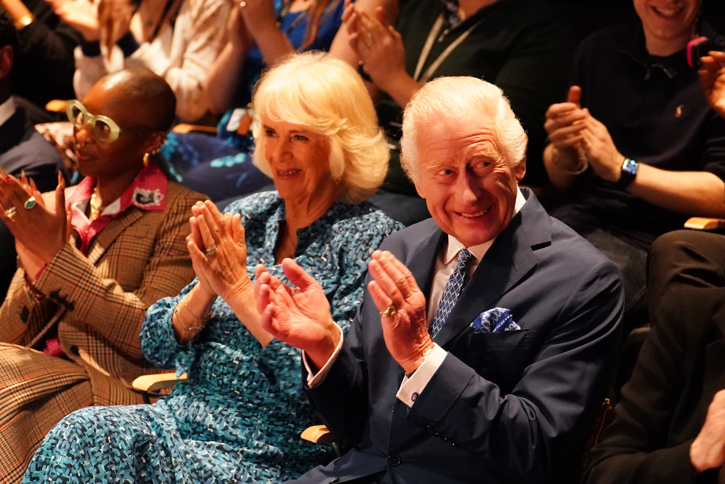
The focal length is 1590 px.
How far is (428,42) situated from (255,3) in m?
0.85

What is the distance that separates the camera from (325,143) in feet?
15.7

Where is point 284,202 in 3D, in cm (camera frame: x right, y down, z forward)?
(-25, -12, 500)

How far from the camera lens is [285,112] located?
4.70m

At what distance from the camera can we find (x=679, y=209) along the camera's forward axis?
5.16 m

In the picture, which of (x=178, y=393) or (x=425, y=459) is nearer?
(x=425, y=459)

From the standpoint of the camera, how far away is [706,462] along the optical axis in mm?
3082

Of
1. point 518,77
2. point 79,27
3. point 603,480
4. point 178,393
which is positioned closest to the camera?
point 603,480

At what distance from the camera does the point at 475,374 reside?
3.34 m

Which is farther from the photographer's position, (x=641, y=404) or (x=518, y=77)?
(x=518, y=77)

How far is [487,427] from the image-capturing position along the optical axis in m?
3.26

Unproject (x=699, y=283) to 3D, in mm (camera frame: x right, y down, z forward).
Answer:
(883, 107, 4172)

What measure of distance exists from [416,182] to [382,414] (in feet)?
1.88

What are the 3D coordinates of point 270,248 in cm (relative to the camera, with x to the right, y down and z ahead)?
(-28, 2, 481)

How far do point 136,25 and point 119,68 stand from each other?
0.38 metres

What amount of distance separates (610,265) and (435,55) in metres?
3.01

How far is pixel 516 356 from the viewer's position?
11.3 ft

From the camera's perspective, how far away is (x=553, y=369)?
10.9 feet

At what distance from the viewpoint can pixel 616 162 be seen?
209 inches

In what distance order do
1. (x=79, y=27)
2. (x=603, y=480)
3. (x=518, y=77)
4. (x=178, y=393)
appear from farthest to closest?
(x=79, y=27), (x=518, y=77), (x=178, y=393), (x=603, y=480)

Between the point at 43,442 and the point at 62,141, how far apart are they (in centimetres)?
309

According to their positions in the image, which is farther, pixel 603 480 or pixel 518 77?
pixel 518 77

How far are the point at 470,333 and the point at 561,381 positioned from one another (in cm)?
28
